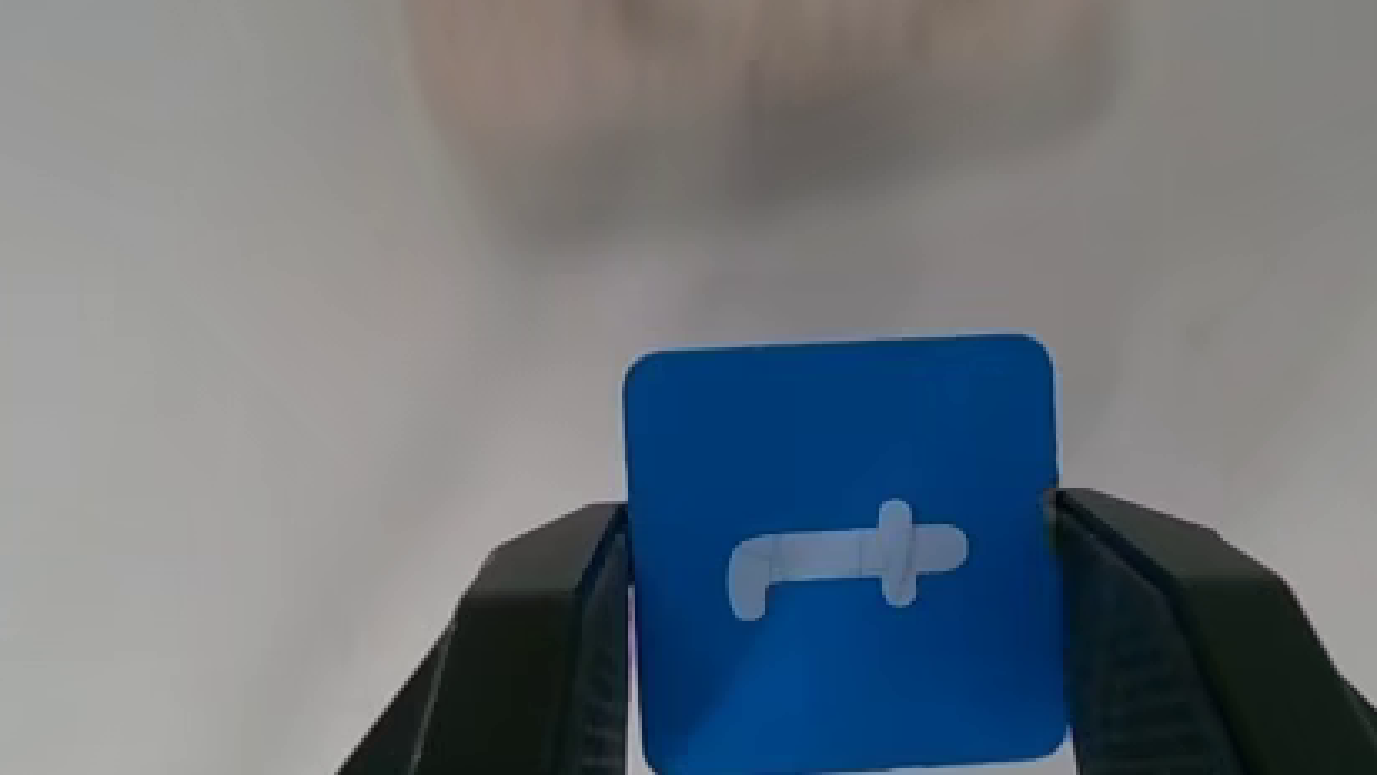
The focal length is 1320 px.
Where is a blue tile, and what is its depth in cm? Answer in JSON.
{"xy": [847, 552], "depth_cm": 9.6}
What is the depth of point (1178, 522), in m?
0.090
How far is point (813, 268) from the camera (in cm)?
13.2
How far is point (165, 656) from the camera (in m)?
0.130
